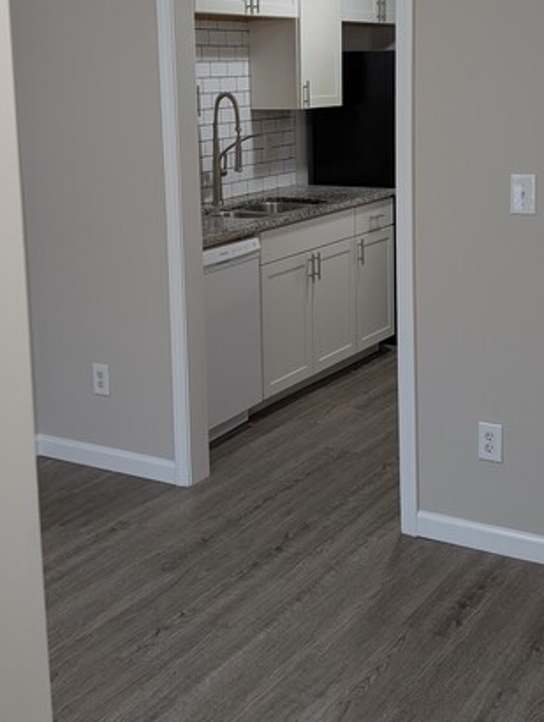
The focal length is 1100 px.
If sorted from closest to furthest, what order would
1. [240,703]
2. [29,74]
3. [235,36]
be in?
[240,703]
[29,74]
[235,36]

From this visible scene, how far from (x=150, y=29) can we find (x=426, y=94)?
1.13 m

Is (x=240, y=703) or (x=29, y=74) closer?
(x=240, y=703)

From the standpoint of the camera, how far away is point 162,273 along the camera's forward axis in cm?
416

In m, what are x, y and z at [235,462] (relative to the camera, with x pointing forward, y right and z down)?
(4.58, -0.15, 0.41)

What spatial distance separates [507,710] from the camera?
2.87 m

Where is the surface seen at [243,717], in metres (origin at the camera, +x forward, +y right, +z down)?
(2.88, -0.07, 0.88)

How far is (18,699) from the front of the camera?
122cm

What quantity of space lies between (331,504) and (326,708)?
127cm

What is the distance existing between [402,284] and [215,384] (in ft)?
4.25

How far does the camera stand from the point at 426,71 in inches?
134

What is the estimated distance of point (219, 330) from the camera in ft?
15.2

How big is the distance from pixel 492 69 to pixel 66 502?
2.21 m

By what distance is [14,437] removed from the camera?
114 centimetres

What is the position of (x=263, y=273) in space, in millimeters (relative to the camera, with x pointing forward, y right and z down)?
(4910, -39, -392)

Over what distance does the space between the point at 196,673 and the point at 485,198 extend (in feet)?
5.34

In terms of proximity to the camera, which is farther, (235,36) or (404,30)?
(235,36)

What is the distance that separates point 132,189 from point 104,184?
0.47ft

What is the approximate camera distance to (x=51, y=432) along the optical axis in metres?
4.69

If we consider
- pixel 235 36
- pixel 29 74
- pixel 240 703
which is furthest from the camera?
pixel 235 36

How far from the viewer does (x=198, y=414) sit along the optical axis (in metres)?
4.34

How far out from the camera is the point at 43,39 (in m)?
4.24

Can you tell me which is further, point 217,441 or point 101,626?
point 217,441
